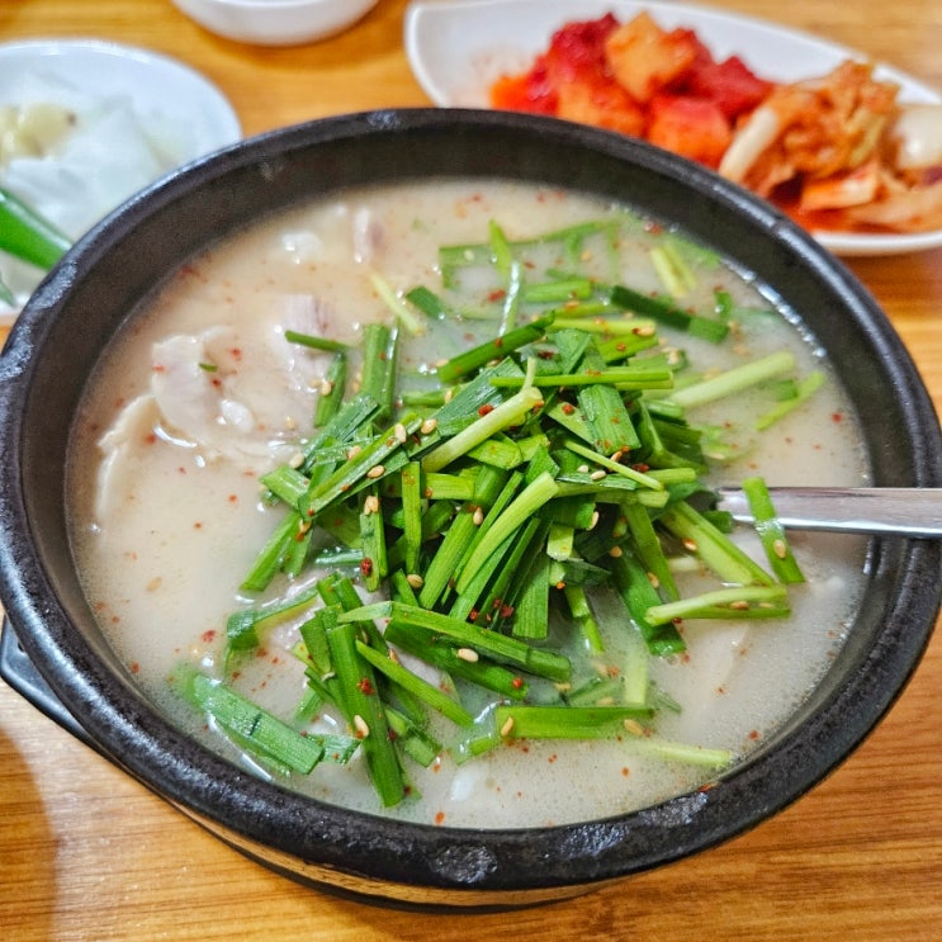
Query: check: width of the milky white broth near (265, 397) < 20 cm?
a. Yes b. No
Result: a
